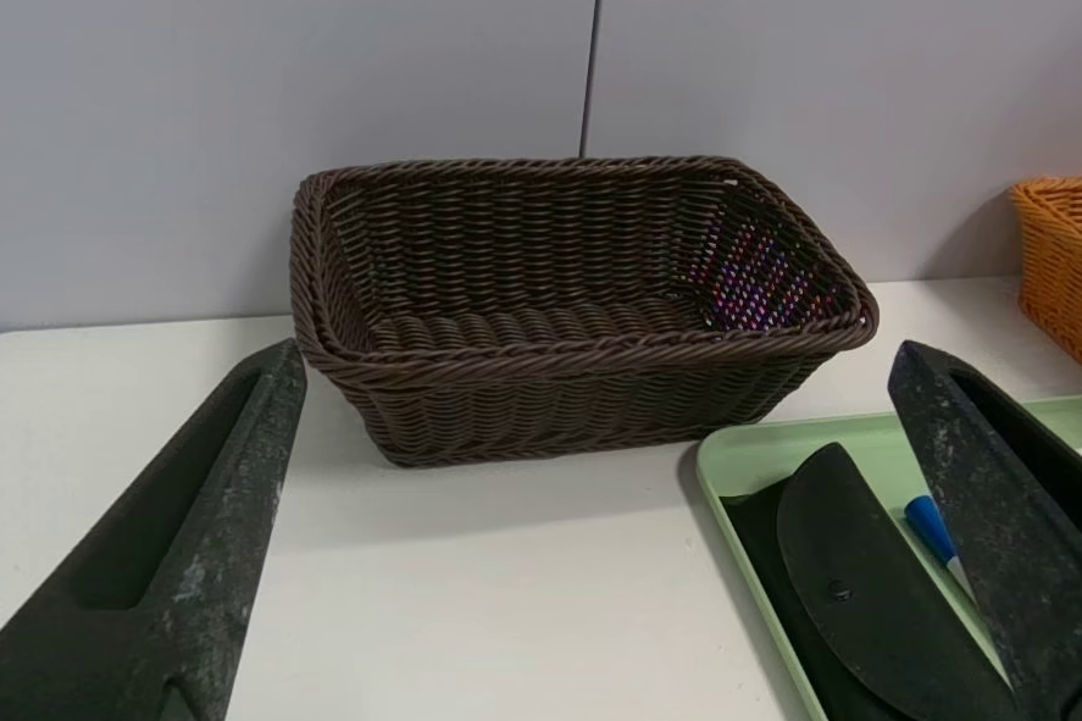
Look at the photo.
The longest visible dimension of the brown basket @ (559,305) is 292 millimeters.
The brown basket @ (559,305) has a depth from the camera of 547 millimeters.
